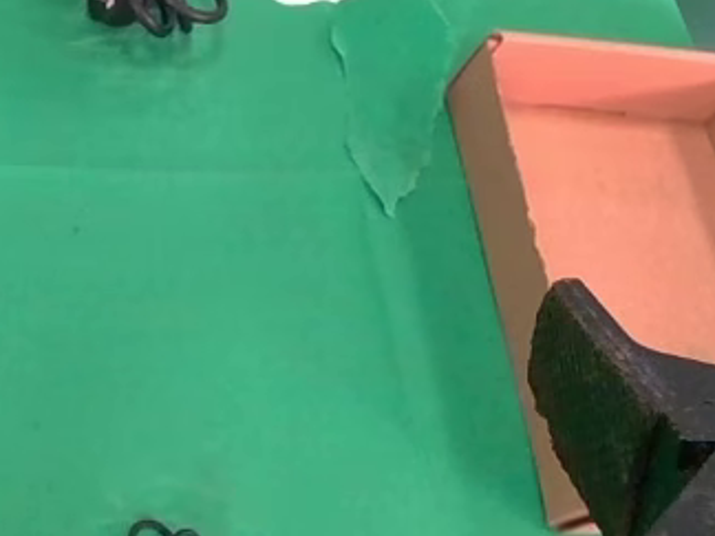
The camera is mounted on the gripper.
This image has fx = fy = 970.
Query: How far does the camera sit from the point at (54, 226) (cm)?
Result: 41.7 centimetres
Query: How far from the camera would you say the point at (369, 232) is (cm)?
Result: 48.6 centimetres
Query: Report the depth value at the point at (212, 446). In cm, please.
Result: 40.4 centimetres
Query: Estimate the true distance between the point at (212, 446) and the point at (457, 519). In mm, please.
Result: 113 millimetres
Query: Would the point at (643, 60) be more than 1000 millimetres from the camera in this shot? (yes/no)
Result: No
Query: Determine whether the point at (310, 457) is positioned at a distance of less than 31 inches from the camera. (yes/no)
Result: Yes
